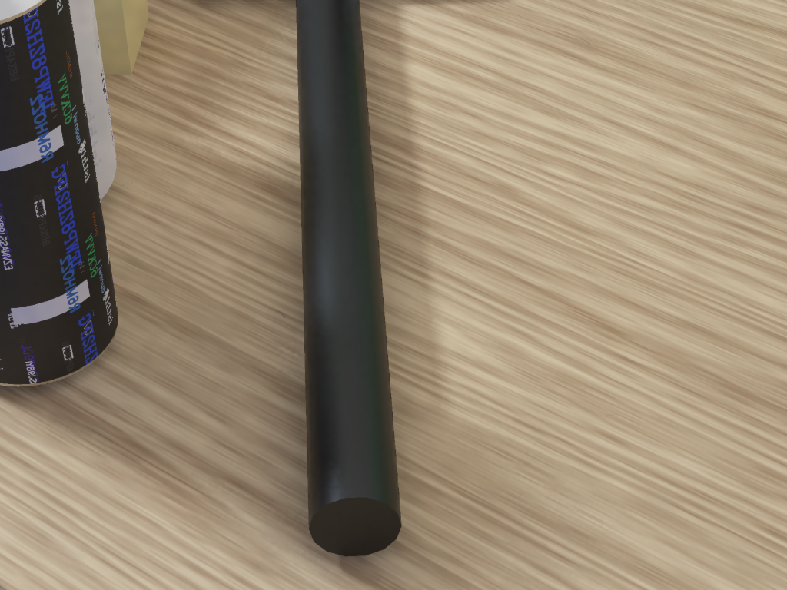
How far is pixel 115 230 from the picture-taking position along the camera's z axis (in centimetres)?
53.8

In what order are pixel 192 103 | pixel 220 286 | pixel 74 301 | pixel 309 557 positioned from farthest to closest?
pixel 192 103 > pixel 220 286 > pixel 74 301 > pixel 309 557

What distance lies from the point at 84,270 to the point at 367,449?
0.102m

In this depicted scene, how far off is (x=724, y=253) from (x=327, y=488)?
7.09 inches

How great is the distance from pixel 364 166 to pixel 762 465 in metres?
0.165

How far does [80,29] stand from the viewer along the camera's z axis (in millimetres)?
499

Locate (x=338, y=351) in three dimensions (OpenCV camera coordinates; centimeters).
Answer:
(-1.6, 1.6, 45.7)

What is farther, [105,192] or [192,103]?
[192,103]

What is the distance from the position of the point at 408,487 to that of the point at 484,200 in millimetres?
135

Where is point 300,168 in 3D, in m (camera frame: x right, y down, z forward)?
(-0.032, -0.043, 0.540)

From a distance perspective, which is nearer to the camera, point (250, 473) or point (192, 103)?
point (250, 473)

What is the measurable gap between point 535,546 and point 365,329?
0.082 meters

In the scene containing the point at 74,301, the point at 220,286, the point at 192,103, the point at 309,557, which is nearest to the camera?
the point at 309,557

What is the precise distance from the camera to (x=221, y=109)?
1.938 ft

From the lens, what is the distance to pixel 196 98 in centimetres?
59.6

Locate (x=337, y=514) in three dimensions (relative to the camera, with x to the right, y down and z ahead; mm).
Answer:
(-15, 58, 420)

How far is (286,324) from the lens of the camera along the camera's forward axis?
0.503 metres

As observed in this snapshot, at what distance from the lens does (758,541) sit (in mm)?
438

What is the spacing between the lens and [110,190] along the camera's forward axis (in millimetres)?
554

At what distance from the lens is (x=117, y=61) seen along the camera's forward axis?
0.604 metres

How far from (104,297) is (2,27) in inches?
4.20

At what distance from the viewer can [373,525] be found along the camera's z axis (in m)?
0.424
